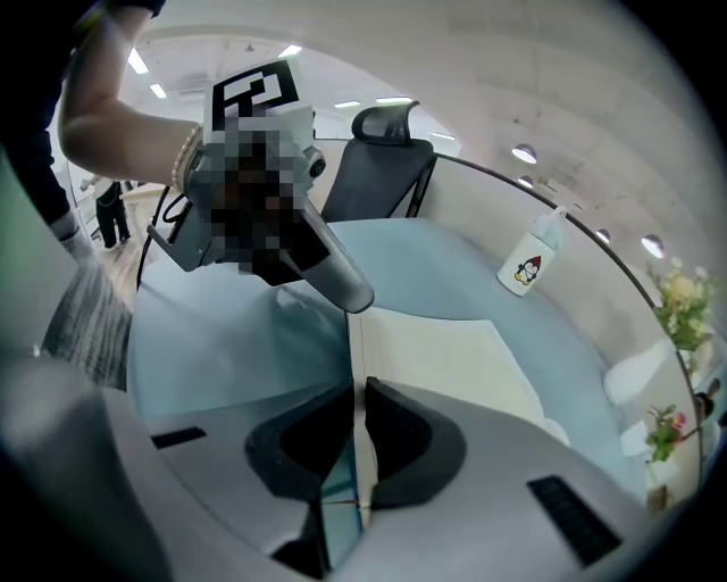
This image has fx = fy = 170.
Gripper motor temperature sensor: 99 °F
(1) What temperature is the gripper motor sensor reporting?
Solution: The gripper motor sensor reports 99 °F.
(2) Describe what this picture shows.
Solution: A fisheye view shows a gripper over an open book on a light blue table, with a person's arm holding another device, a white bottle, flowers and an office chair around it.
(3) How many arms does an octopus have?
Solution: Eight arms
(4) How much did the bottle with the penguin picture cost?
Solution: The photo doesn't show what the bottle cost, so I can't tell.
(5) Now determine: the black office chair seen at [381, 158] or the notebook seen at [443, 359], which is farther from the camera? Use a full sentence.
Solution: Of the black office chair seen at [381, 158] and the notebook seen at [443, 359], the one with the larger depth is the black office chair.
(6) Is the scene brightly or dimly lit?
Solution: Brightly
